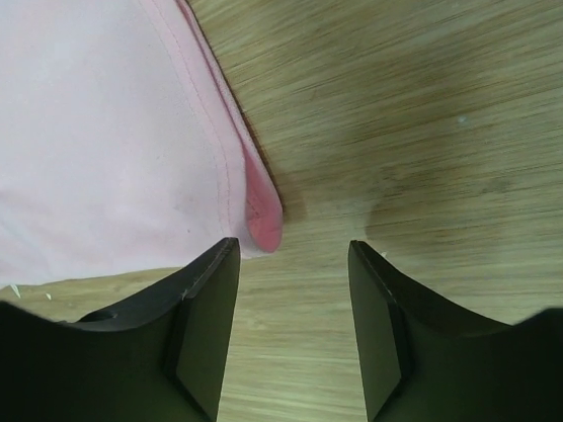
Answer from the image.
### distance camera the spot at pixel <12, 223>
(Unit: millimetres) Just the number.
286

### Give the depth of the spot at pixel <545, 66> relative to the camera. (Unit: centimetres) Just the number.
10.4

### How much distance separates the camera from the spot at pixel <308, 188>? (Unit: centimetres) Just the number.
15.8

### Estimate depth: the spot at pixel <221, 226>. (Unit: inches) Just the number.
7.2

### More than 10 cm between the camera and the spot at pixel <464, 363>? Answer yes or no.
No

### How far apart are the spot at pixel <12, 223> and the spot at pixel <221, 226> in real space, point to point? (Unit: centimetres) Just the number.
19.2

